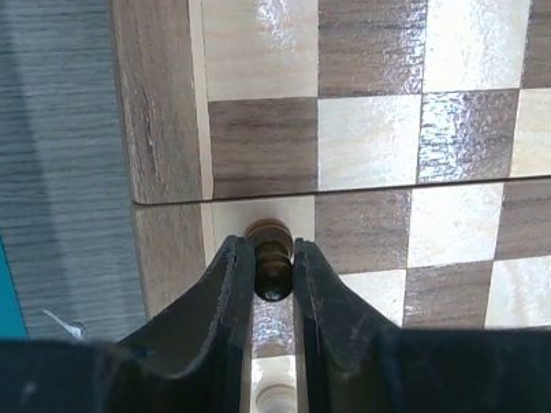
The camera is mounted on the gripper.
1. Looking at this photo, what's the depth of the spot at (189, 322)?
Approx. 8.8 cm.
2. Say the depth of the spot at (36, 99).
Approx. 16.5 cm.
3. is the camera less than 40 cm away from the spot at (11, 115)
Yep.
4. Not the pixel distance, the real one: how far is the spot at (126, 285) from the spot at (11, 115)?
Approx. 6.9 cm.
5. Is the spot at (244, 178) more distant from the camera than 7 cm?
Yep.
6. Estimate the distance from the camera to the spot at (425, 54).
Approx. 14.9 cm.
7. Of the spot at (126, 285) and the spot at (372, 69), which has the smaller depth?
The spot at (372, 69).
